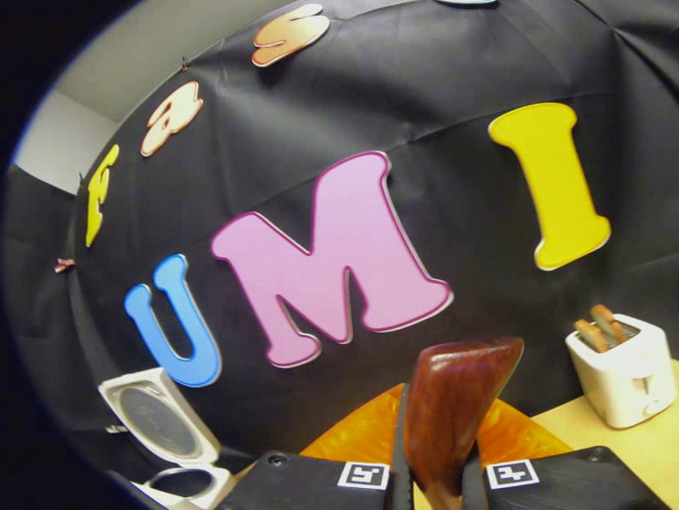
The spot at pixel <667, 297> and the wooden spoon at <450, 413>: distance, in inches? about 23.6 in
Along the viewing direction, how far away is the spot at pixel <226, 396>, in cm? about 56.2 cm
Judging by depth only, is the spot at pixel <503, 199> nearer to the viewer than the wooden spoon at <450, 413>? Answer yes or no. no
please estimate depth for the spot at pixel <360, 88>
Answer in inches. about 18.0 in
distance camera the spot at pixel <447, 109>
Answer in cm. about 39.9 cm
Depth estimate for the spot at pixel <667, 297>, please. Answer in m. about 0.266 m
